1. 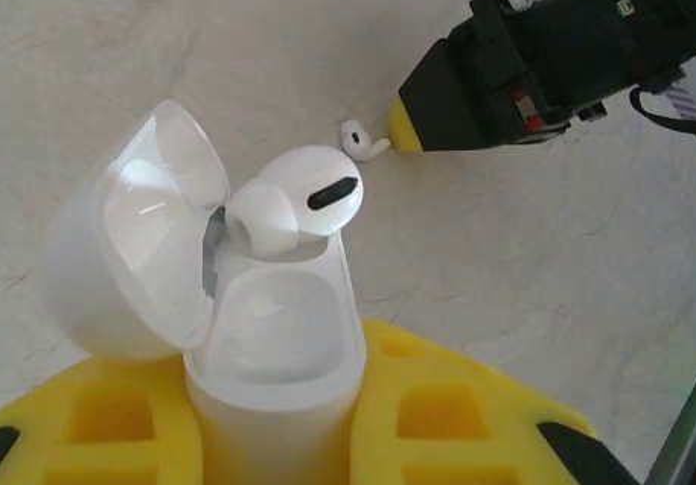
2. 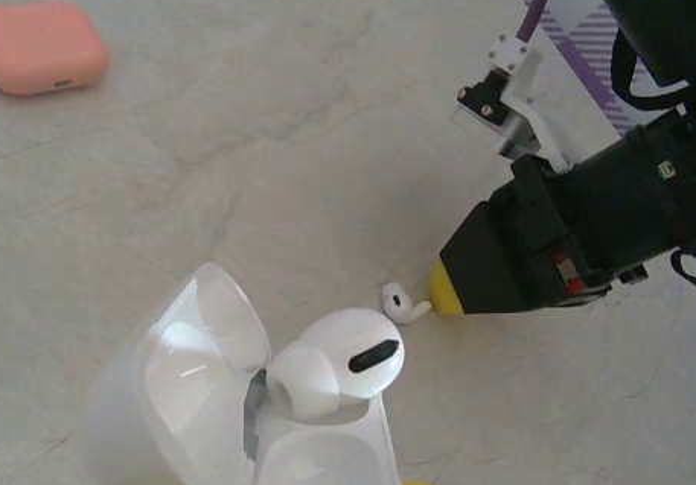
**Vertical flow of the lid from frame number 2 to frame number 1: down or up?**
Up

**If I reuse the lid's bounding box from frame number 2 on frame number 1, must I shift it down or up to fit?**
Up

